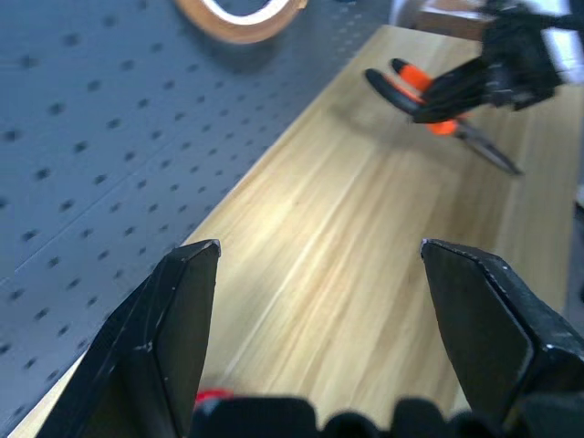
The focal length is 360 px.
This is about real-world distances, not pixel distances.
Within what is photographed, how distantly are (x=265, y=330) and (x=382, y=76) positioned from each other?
0.241 metres

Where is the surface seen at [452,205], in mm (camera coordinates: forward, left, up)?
(334, -149, 15)

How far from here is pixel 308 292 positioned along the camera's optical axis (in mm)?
289

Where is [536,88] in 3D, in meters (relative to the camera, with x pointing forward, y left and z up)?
(0.246, -0.169, 0.093)

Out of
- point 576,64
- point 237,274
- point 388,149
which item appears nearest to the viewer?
point 576,64

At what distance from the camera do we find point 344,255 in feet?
1.016

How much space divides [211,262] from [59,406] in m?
0.050

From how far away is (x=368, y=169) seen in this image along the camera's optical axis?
0.370 meters

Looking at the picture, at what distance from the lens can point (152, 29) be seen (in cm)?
22.0

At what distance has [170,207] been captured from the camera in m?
0.307

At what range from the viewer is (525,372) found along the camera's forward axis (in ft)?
0.207

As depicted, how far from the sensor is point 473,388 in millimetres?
77

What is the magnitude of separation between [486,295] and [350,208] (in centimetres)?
26.9

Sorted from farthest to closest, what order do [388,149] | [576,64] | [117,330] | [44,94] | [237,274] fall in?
[388,149] → [237,274] → [576,64] → [44,94] → [117,330]

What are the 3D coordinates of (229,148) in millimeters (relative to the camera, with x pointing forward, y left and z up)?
(349, 60, 71)

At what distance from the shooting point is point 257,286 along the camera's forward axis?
0.967ft

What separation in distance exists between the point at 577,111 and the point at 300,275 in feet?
1.253

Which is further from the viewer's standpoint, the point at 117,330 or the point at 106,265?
the point at 106,265

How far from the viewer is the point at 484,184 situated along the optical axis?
34.8 centimetres

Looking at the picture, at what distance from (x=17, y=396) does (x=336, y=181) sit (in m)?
0.304

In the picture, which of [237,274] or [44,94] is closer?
[44,94]

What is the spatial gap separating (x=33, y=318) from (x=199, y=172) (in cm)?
16.4

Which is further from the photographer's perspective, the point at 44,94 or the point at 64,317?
the point at 64,317
